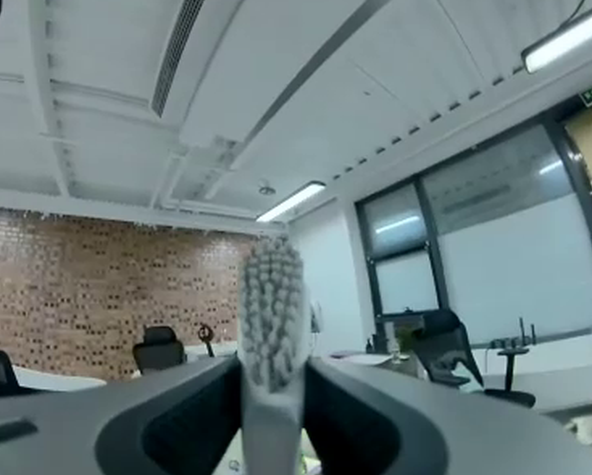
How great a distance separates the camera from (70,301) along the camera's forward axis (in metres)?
2.224

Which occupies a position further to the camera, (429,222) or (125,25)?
(429,222)

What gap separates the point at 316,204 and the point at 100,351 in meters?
3.532

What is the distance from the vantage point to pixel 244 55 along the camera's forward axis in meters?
1.143

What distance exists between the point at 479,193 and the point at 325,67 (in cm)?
209.9

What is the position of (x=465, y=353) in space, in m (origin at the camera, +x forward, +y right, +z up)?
(1.559, 1.276, -0.858)

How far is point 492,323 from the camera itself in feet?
6.847

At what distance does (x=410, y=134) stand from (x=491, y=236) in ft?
4.582

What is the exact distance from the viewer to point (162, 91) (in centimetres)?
133.4

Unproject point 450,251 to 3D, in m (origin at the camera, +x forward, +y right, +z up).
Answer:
(2.525, 1.736, -0.157)

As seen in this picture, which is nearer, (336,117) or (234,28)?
(234,28)

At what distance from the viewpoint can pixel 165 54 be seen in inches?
43.01

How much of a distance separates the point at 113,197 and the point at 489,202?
4.651 m

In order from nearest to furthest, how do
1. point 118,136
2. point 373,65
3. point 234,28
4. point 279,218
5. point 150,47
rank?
1. point 234,28
2. point 150,47
3. point 373,65
4. point 118,136
5. point 279,218

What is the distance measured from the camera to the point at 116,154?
2118mm

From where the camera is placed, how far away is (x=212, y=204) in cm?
319.5

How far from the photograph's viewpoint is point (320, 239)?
11.786 ft

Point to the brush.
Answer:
(270, 306)
